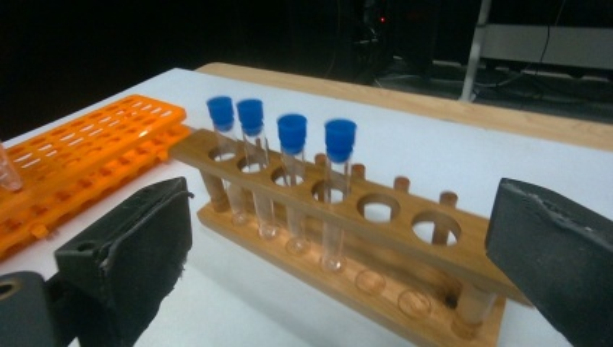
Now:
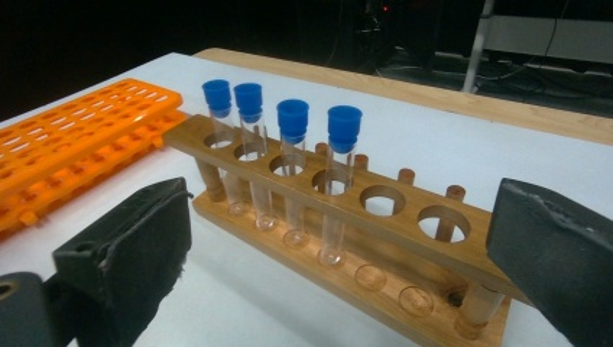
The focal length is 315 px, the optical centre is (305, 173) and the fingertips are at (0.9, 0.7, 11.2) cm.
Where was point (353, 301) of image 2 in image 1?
[353, 305]
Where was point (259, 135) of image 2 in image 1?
[261, 147]
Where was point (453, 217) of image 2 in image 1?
[445, 222]
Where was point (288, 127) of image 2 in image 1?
[288, 140]
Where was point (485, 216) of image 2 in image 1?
[474, 220]
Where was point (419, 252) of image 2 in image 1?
[415, 256]
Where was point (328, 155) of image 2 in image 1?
[326, 166]
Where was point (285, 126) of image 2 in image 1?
[285, 139]
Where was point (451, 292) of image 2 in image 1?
[448, 295]
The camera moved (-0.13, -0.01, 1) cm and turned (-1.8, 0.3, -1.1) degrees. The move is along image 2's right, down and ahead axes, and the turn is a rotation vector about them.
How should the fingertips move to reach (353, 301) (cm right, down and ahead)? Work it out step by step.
In image 1: (353, 305)
Lens distortion: small
Without the rotation = (353, 305) rotated by (1.8, -0.3, 1.1) degrees = (348, 294)
Parallax in y = 294 - 301 = -7 px, too small to triangulate
Estimated depth ~ 20.0 cm
Right of the camera = (x - centre x) * depth / focal length = (353 - 305) * 20.0 / 315 = 3.0 cm
Down from the camera = (y - centre y) * depth / focal length = (301 - 173) * 20.0 / 315 = 8.1 cm
Offset = (right, down, depth) - fingertips = (3.0, 8.1, 20.0) - (0.9, 0.7, 11.2) = (2.1, 7.4, 8.8) cm
Between the fingers? no
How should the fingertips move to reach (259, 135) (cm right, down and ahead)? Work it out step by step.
In image 1: (261, 147)
Lens distortion: small
Without the rotation = (261, 147) rotated by (1.8, -0.3, 1.1) degrees = (260, 136)
Parallax in x = 260 - 259 = 1 px, too small to triangulate
Estimated depth ~ 19.5 cm
Right of the camera = (x - centre x) * depth / focal length = (259 - 305) * 19.5 / 315 = -2.8 cm
Down from the camera = (y - centre y) * depth / focal length = (135 - 173) * 19.5 / 315 = -2.4 cm
Offset = (right, down, depth) - fingertips = (-2.8, -2.4, 19.5) - (0.9, 0.7, 11.2) = (-3.7, -3.1, 8.3) cm
Between the fingers? no
